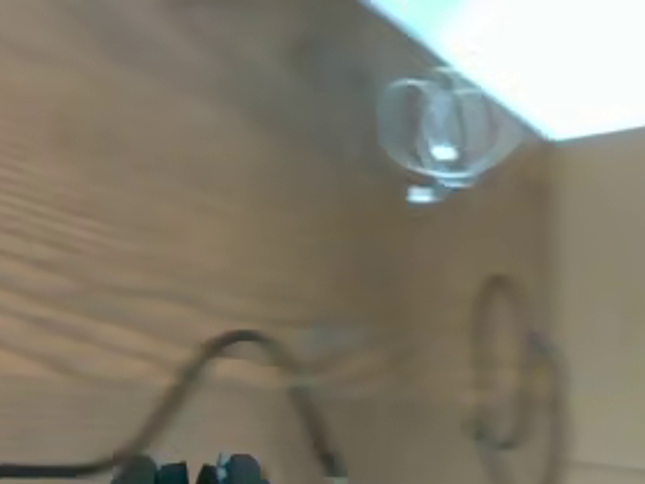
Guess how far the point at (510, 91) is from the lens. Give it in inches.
It's roughly 35.7 in from the lens.
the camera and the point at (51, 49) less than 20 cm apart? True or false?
False
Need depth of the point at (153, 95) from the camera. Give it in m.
It's 0.463 m away.
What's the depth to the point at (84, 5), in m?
Somewhere near 0.421 m.
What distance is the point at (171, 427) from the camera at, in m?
Estimated at 0.455 m.
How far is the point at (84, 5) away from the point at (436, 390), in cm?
They're about 48.9 cm apart.
